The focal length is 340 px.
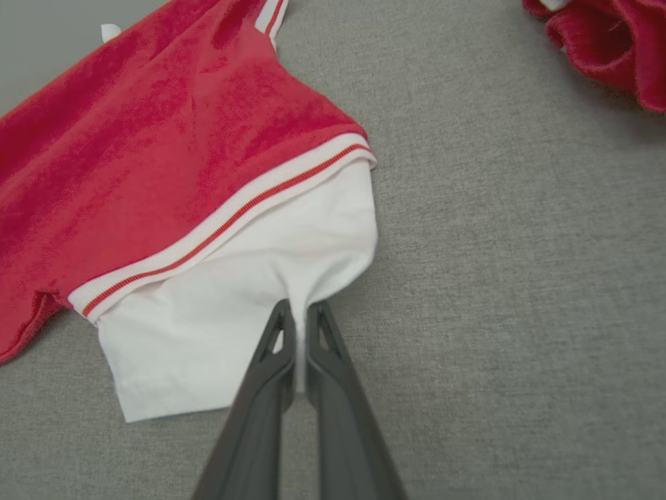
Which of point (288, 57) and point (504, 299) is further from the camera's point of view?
point (288, 57)

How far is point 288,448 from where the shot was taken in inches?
4.76

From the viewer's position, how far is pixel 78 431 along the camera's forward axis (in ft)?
0.457

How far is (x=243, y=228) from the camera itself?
0.147 metres

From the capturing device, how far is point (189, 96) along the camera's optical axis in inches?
7.51

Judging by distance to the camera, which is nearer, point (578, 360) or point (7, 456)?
point (578, 360)

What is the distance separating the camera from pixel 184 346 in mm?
127

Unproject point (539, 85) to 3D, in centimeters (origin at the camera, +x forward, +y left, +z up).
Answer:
(16.9, -9.7, 7.7)

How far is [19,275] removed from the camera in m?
0.167

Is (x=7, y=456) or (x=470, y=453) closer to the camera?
(x=470, y=453)

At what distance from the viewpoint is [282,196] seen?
0.480 ft

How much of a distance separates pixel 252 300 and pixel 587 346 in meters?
0.110

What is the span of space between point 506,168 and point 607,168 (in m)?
0.036

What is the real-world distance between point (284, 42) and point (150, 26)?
0.091 metres

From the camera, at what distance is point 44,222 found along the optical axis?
6.98 inches

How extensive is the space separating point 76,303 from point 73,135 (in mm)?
113

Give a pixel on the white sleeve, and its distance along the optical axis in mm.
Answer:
(241, 306), 115 mm

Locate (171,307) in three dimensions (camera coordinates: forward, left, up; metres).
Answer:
(0.131, 0.065, -0.023)
